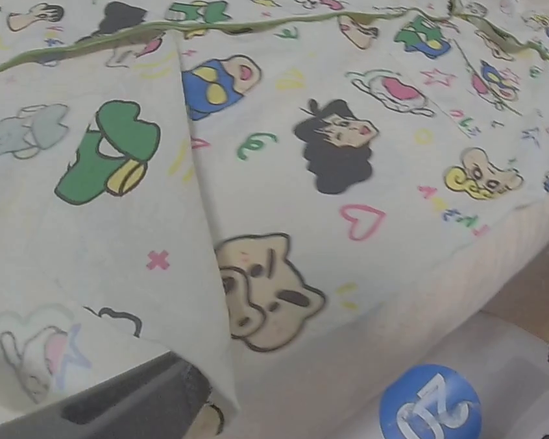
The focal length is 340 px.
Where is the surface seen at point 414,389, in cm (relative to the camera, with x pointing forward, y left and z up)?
(26.3, -11.2, -15.3)

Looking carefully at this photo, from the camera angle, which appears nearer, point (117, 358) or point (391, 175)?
point (117, 358)

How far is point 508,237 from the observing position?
163mm

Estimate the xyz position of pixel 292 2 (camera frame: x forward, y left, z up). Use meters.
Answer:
(0.243, -0.005, 0.175)

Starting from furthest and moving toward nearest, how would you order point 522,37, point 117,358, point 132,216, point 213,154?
point 522,37
point 213,154
point 132,216
point 117,358

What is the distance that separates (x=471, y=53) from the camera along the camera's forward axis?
0.235 meters

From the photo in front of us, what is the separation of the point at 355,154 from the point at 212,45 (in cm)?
11.5

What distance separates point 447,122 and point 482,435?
0.276 m

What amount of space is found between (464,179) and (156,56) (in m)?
0.194

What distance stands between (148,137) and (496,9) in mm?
445

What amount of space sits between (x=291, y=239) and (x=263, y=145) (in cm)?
5.2

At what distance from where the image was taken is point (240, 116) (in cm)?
17.5

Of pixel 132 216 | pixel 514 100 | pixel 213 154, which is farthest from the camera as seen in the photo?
pixel 514 100

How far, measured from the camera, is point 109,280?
5.10 inches

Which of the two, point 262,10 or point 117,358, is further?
point 262,10

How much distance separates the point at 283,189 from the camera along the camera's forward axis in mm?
156

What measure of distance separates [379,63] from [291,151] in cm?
10.9

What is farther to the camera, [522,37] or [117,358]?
[522,37]

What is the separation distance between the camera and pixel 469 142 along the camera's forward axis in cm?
17.9

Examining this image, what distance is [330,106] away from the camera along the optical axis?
0.611ft

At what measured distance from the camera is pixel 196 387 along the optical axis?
0.094 m

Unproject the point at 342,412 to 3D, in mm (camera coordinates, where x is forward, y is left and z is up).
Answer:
(140, -25, -87)

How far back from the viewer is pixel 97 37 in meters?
0.194
